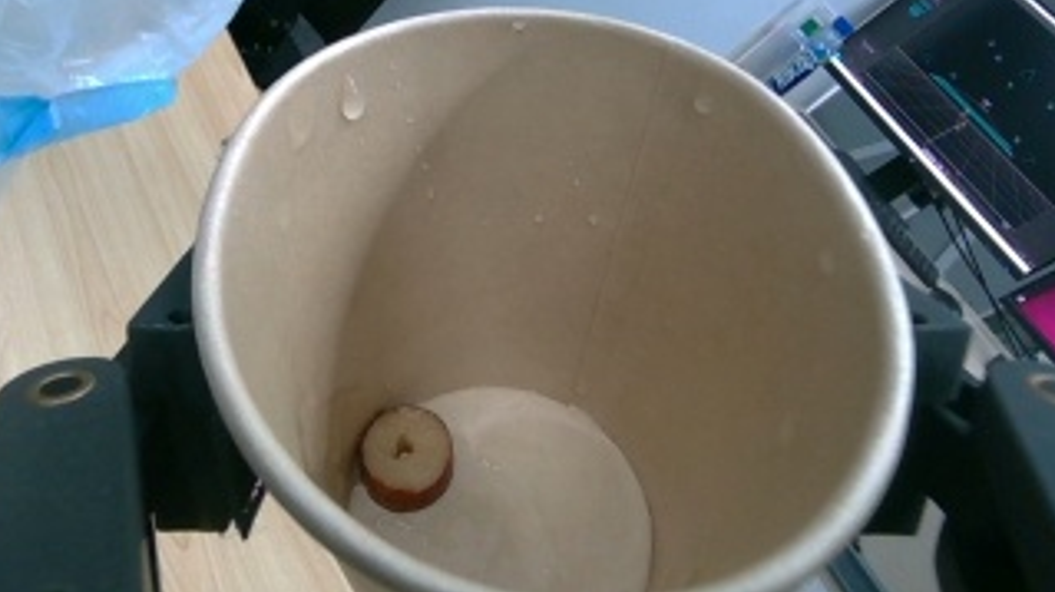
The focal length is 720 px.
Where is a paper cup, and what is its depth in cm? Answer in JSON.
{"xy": [557, 299], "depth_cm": 13.6}
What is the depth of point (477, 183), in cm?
11.7
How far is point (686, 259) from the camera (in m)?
0.105
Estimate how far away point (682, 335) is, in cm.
11.0
